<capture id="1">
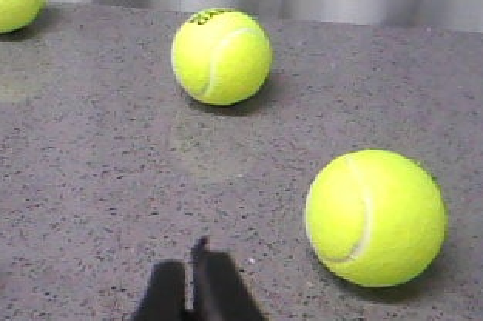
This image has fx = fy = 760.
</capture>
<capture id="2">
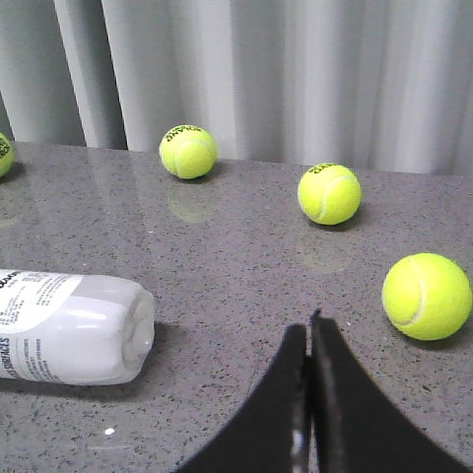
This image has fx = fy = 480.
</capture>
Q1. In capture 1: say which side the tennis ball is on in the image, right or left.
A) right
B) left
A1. A) right

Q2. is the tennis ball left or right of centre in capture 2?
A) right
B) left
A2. A) right

